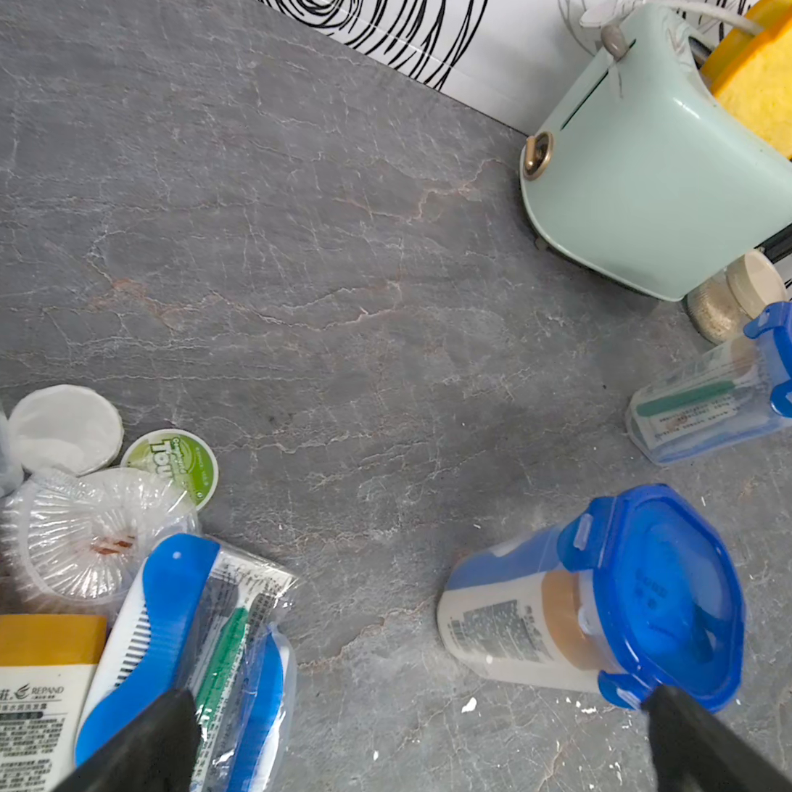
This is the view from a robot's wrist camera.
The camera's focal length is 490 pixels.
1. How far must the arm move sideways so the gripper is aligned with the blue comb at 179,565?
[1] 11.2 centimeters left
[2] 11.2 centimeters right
1
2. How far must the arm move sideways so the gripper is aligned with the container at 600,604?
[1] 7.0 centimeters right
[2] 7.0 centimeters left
1
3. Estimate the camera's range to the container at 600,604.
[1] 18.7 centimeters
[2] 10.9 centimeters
1
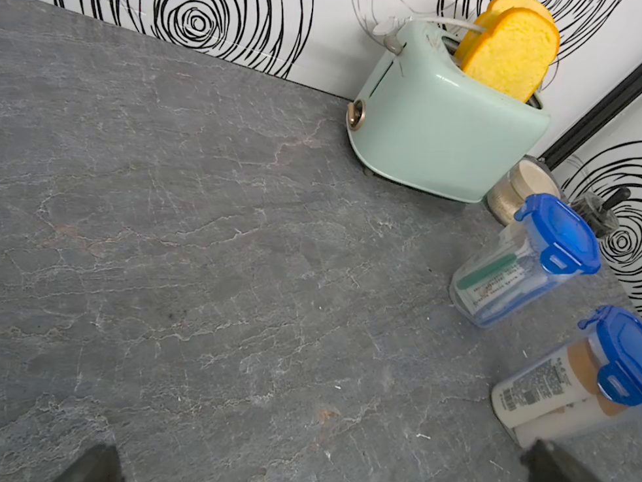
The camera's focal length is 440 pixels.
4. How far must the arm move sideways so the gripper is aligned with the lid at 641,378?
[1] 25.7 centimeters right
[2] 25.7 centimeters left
1
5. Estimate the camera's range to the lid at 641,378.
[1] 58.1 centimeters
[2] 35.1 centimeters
2
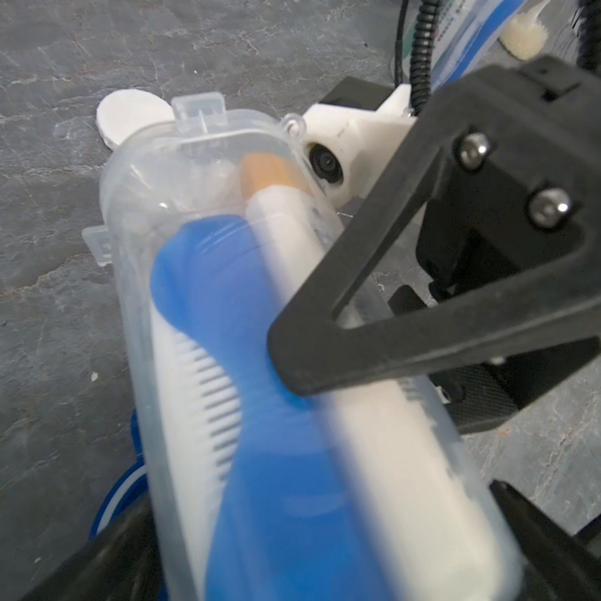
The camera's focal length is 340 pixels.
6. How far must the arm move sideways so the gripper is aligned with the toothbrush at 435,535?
1.8 centimeters right
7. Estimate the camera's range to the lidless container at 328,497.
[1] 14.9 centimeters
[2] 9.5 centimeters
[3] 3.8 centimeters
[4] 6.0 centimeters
4
